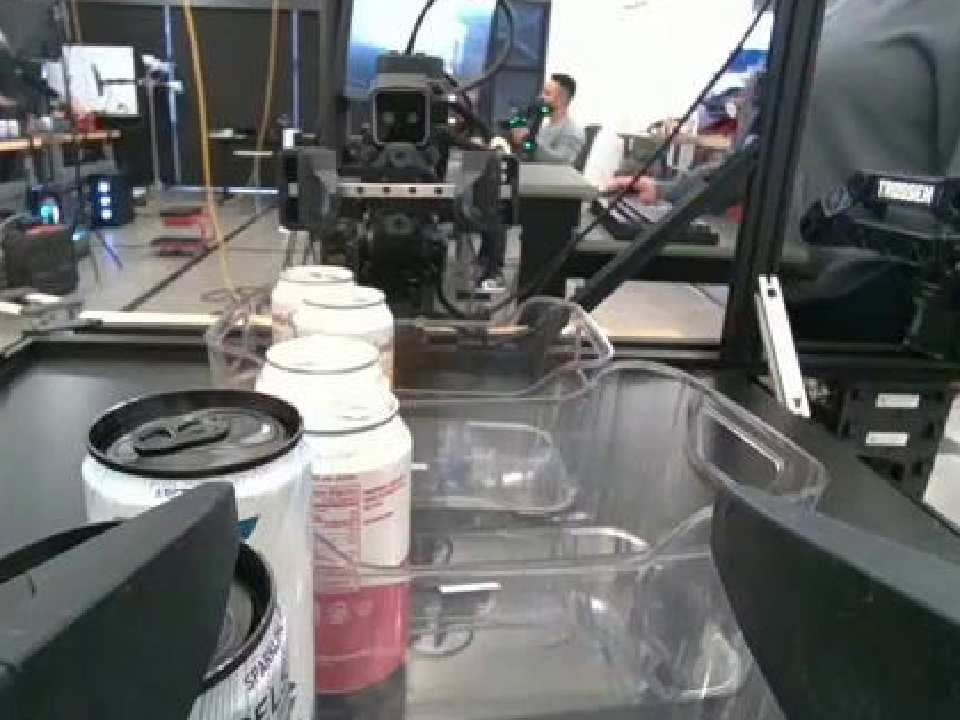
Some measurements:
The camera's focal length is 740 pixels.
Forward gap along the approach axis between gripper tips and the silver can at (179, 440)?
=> Roughly 3.1 in.
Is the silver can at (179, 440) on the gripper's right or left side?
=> Left.
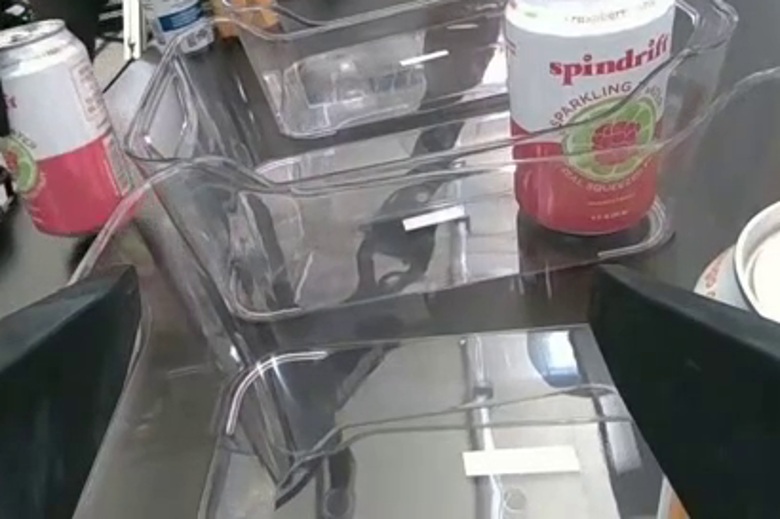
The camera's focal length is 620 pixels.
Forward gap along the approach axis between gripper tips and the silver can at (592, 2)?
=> Roughly 5.8 in.
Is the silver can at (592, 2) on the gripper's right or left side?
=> Right.
